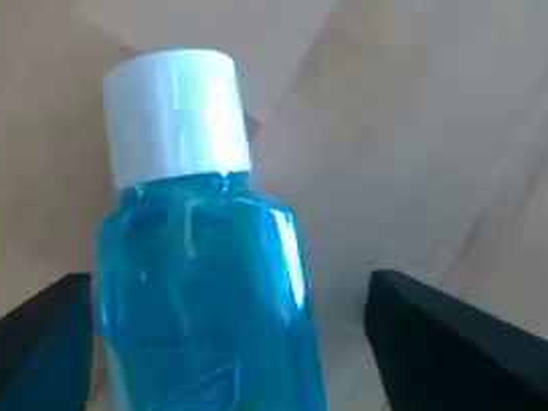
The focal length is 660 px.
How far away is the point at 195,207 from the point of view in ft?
0.28

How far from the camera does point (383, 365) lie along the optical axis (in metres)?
0.10

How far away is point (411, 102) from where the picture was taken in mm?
105

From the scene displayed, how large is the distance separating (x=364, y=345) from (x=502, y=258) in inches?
0.94

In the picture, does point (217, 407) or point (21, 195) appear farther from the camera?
point (21, 195)

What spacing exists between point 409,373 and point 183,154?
44 mm

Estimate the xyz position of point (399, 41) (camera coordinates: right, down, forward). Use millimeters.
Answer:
(19, -26, 106)

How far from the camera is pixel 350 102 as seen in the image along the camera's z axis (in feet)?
0.35

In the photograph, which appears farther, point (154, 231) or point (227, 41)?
point (227, 41)

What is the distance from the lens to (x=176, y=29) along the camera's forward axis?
0.11 meters

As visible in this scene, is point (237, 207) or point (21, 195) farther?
point (21, 195)

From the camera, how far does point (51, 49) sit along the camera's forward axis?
0.360ft

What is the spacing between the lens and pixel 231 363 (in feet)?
0.27

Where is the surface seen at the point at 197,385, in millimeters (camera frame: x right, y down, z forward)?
(-10, 22, 82)

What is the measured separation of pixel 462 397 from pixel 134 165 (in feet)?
0.17

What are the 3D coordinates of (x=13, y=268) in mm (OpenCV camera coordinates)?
(-45, 11, 108)

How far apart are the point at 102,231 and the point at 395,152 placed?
4.6 centimetres

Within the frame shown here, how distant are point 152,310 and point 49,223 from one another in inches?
1.35

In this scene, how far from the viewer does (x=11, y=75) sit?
0.361ft

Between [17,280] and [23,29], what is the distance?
44 mm

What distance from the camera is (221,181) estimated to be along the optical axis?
0.290 feet
